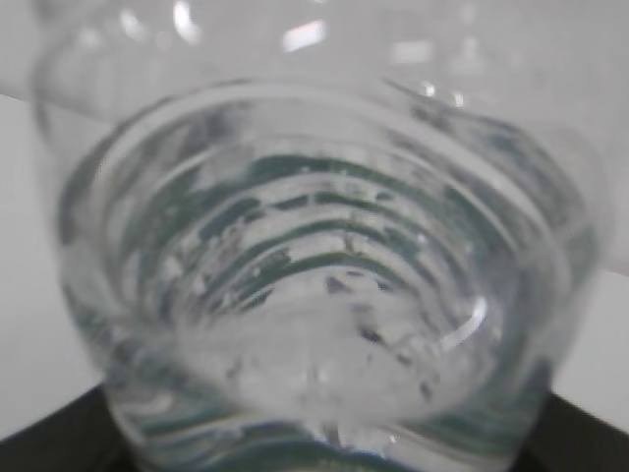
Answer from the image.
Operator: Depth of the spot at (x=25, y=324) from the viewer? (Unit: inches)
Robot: 13.9 in
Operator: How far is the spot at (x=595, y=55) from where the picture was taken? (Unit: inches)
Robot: 13.6 in
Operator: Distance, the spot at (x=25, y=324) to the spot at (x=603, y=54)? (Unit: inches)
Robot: 17.9 in
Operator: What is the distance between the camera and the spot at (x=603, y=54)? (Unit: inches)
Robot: 13.5 in
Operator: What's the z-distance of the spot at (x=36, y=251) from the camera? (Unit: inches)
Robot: 16.3 in
